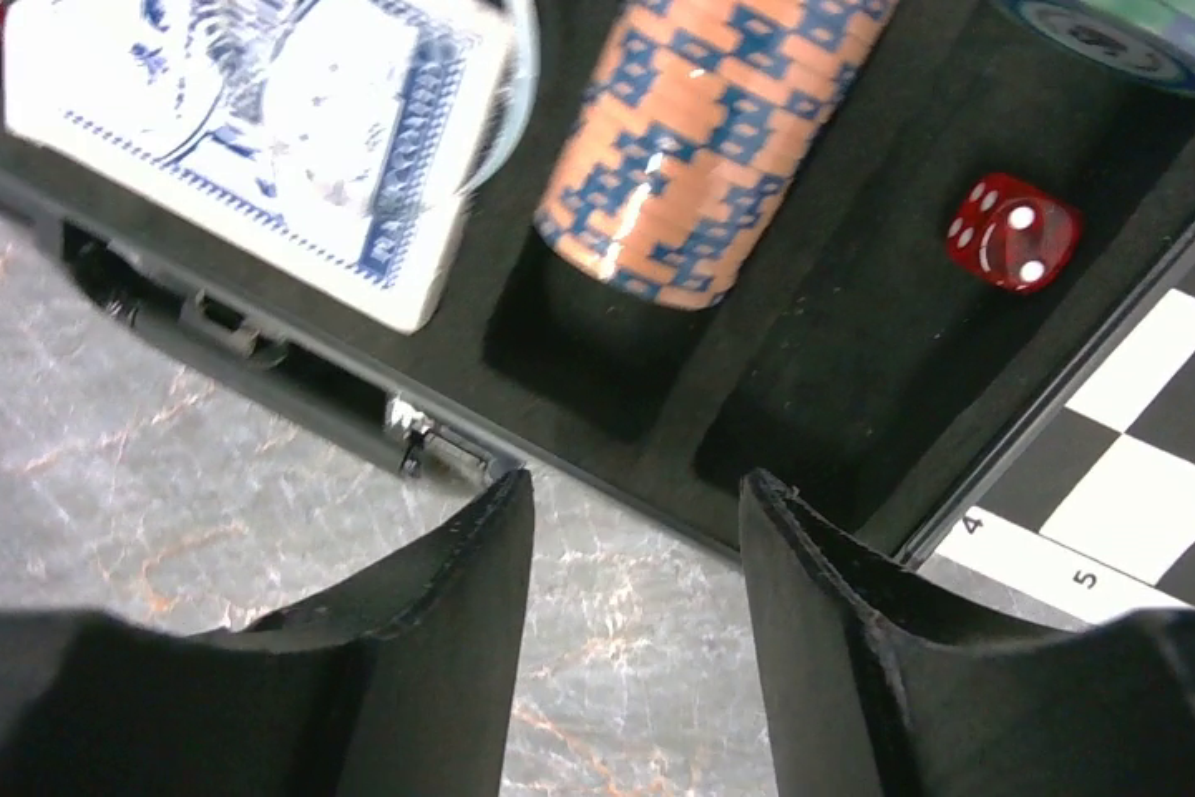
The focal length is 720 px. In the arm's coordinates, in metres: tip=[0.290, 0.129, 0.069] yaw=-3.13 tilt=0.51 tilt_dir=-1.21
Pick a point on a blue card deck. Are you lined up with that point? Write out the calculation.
Blue card deck: pixel (259, 133)
Where the gripper would land: (646, 456)
Offset right in the image ≈ -0.072 m
Offset up in the image ≈ 0.068 m
Image right, in the arm's axes = (cos(yaw), sin(yaw)) = (cos(-3.13), sin(-3.13)) = (-1.000, -0.012)
Image up, in the arm's axes = (-sin(yaw), cos(yaw)) = (0.012, -1.000)
Move = offset right × image right + offset up × image up = -0.072 × (-1.000, -0.012) + 0.068 × (0.012, -1.000) = (0.073, -0.067) m
New position = tip + move = (0.290, 0.129) + (0.073, -0.067) = (0.363, 0.062) m
Length of the move = √(0.073² + (-0.067)²) = 0.099 m
Lined up (within 0.02 m)? 0.099 ≥ 0.02, so no
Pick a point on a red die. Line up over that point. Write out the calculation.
Red die: pixel (1014, 229)
Where the gripper would land: (646, 456)
Offset right in the image ≈ 0.069 m
Offset up in the image ≈ 0.050 m
Image right, in the arm's axes = (cos(yaw), sin(yaw)) = (cos(-3.13), sin(-3.13)) = (-1.000, -0.012)
Image up, in the arm's axes = (-sin(yaw), cos(yaw)) = (0.012, -1.000)
Move = offset right × image right + offset up × image up = 0.069 × (-1.000, -0.012) + 0.050 × (0.012, -1.000) = (-0.068, -0.051) m
New position = tip + move = (0.290, 0.129) + (-0.068, -0.051) = (0.222, 0.078) m
Length of the move = √((-0.068)² + (-0.051)²) = 0.085 m
Lined up before moving (within 0.02 m)? 0.085 ≥ 0.02, so no
